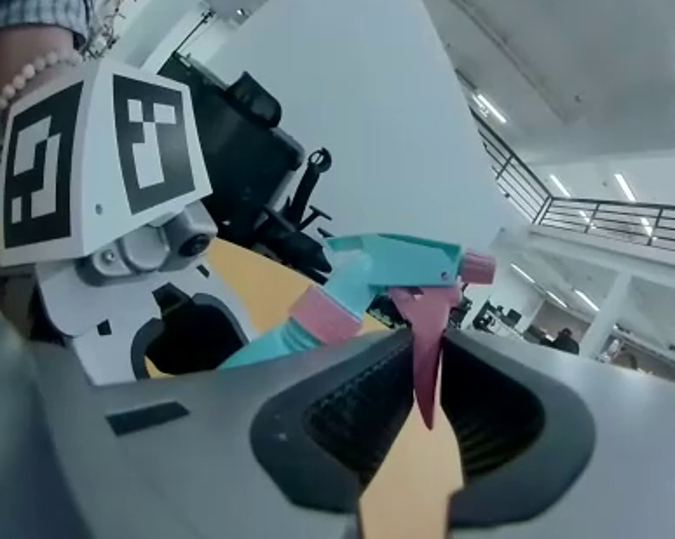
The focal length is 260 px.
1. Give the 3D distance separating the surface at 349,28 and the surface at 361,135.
About 1.07 m.
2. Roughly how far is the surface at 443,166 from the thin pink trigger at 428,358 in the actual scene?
About 2.77 m.
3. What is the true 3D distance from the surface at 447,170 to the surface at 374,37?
About 1.56 m.
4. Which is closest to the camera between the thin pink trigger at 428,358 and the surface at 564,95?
The thin pink trigger at 428,358.
